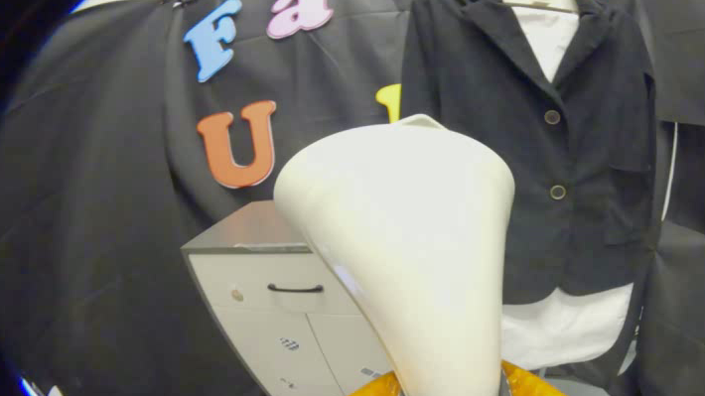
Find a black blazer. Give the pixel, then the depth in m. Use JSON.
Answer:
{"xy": [569, 145], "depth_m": 0.378}

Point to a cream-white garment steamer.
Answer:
(411, 244)

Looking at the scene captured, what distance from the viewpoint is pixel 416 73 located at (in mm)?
432

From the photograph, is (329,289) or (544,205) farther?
(329,289)

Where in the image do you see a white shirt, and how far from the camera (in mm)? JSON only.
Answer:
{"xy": [555, 41], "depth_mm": 372}

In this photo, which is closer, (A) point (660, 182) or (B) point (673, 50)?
(B) point (673, 50)

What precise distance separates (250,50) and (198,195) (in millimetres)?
566

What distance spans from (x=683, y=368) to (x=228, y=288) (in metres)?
1.383

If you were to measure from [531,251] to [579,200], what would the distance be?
117 mm

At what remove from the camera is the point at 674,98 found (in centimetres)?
53.1

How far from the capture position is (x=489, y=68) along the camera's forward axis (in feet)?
1.282

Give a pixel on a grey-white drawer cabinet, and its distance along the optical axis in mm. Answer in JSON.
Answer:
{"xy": [281, 313], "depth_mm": 598}

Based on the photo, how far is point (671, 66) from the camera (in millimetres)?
510

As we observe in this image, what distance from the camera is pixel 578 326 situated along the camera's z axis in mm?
403

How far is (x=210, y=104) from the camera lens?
978 mm

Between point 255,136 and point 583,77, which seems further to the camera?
point 255,136

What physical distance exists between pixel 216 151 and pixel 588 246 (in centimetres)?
108.0

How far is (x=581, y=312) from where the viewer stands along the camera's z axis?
1.313 ft

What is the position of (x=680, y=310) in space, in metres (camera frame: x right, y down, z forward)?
(1.014, 0.393, 0.543)

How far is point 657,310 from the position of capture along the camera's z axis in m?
0.654

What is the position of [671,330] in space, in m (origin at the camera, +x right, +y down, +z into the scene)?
(1.020, 0.491, 0.561)
